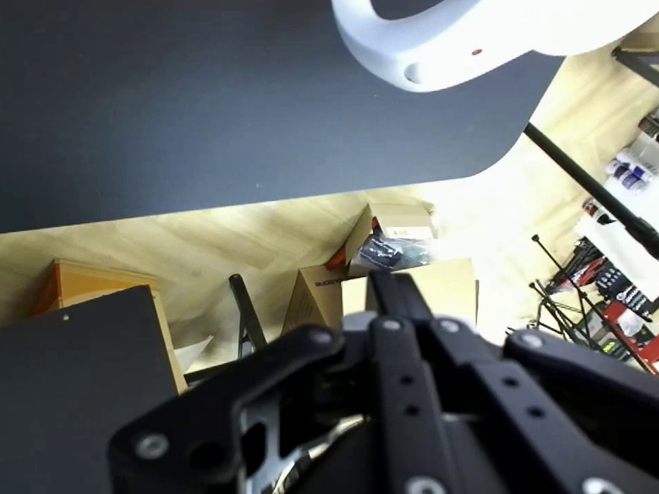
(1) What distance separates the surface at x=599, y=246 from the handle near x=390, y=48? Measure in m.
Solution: ~2.719 metres
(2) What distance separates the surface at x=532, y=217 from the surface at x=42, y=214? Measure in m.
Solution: ~2.330 metres
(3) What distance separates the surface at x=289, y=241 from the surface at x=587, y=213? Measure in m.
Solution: ~1.676 metres
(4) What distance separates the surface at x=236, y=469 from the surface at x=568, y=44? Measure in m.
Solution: ~0.250 metres
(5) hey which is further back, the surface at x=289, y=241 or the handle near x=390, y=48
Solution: The surface at x=289, y=241
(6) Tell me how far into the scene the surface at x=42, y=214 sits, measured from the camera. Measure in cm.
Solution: ~40.1 centimetres
